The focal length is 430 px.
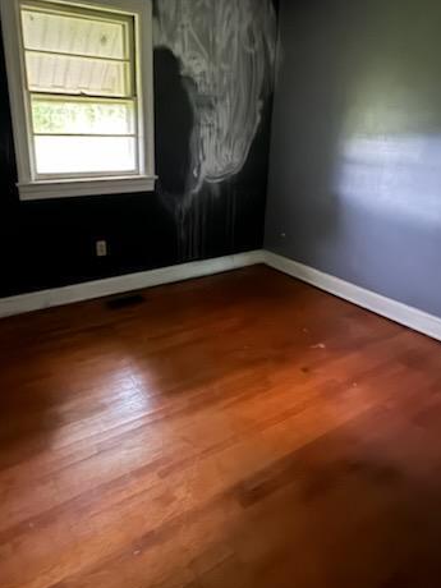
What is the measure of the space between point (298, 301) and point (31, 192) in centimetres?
210

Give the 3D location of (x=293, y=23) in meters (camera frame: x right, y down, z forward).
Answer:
(0.60, -2.23, 3.31)

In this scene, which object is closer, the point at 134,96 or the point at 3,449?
the point at 3,449

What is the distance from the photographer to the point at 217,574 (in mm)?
1420

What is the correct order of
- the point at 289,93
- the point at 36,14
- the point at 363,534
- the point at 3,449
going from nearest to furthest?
the point at 363,534
the point at 3,449
the point at 36,14
the point at 289,93

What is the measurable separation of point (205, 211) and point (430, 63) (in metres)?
1.95

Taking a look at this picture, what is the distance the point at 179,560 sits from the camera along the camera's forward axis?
1.46m

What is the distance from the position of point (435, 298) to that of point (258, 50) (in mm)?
2398

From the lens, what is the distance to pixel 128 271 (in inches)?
134

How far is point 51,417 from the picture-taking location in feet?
6.78

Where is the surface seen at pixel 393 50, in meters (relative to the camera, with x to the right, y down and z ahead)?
(1.15, -1.63, 2.71)

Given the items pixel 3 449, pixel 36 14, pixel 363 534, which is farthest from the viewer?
pixel 36 14

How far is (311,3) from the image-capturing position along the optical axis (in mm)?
3131

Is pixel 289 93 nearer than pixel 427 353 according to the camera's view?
No

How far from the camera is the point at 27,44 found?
101 inches

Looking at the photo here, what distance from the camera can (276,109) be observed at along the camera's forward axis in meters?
3.64

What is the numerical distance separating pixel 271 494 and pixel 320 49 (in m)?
3.09

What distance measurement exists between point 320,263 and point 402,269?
0.75 m

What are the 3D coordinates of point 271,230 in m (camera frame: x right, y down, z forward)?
(0.48, -0.62, 4.01)

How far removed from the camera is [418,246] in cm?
289

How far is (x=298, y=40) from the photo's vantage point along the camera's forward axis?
330 centimetres

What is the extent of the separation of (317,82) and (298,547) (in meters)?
3.10

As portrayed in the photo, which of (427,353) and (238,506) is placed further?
(427,353)
